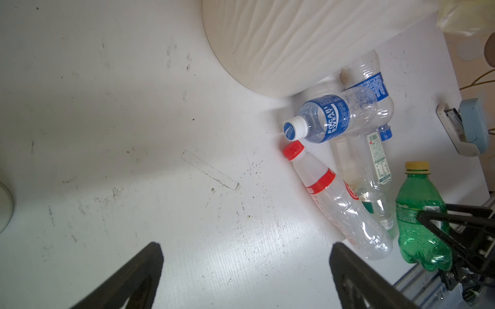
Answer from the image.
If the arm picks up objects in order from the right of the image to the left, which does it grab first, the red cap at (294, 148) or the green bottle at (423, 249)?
The green bottle
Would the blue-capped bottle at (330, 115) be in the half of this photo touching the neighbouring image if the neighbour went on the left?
No
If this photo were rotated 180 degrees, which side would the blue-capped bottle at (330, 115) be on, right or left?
Left
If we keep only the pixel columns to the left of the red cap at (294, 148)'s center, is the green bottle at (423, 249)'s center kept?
No
